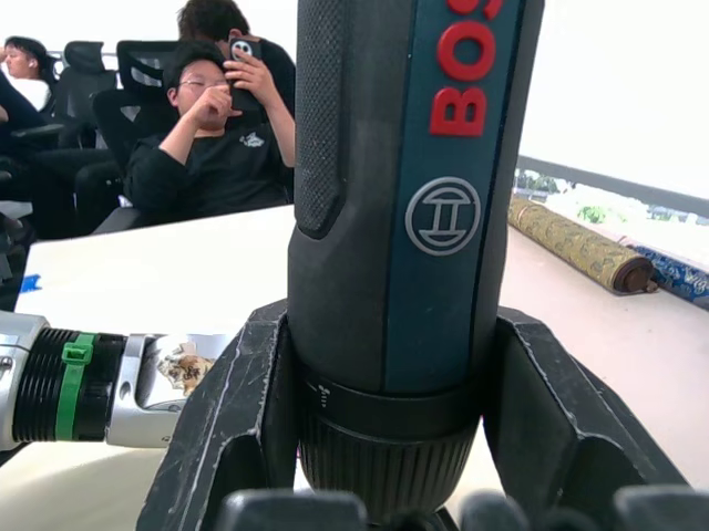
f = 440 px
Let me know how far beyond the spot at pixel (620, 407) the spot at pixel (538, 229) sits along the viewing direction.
51.7cm
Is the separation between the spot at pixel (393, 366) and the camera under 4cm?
no
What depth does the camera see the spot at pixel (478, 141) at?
6.1cm
